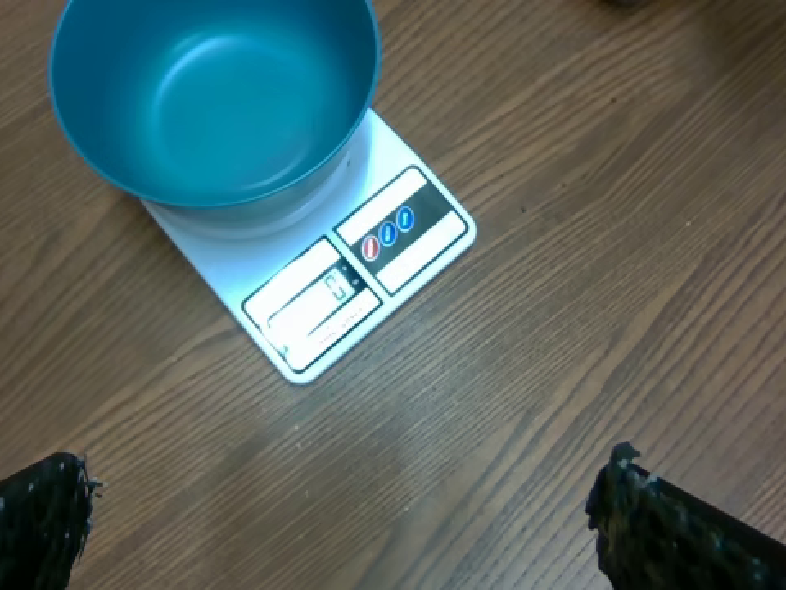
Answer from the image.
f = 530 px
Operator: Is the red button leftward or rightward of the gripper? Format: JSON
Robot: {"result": "right"}
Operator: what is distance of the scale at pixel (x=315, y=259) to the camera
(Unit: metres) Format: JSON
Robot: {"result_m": 0.328}
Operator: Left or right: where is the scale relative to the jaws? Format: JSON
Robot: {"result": "left"}
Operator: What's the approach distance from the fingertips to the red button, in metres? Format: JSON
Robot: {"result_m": 0.241}
